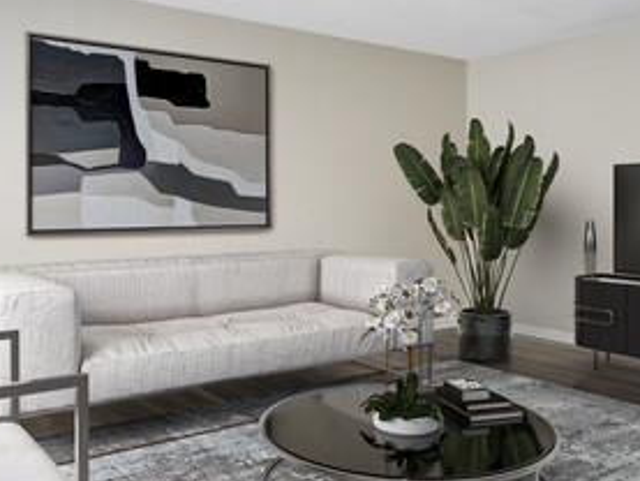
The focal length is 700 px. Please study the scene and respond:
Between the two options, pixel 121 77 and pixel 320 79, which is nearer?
pixel 121 77

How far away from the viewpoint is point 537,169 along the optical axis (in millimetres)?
4748

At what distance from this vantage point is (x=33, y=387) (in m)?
1.70

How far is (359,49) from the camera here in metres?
5.54

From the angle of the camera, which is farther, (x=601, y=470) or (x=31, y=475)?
(x=601, y=470)

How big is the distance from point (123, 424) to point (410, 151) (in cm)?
281

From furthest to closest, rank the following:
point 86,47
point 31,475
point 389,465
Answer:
point 86,47 > point 389,465 > point 31,475

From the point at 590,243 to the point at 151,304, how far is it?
3.10m

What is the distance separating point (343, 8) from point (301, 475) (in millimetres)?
3038

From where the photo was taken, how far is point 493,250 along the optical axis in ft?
16.2

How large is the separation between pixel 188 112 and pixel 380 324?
255 centimetres

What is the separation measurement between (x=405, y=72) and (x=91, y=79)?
271 cm

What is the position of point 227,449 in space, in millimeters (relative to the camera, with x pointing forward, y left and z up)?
(3156, 414, -926)

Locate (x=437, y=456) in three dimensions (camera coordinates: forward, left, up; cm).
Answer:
(235, -39, -71)

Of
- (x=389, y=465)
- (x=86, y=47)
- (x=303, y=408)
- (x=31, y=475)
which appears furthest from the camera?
(x=86, y=47)

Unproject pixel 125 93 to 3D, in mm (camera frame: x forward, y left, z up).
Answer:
(4346, 1229, 934)

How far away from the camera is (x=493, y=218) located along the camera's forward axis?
491 cm

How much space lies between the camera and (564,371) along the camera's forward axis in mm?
4667

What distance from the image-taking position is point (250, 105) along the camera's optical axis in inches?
194

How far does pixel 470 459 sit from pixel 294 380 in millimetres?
2191

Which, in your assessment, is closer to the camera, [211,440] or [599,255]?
[211,440]

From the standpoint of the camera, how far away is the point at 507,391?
4.12 m

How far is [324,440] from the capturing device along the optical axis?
247cm
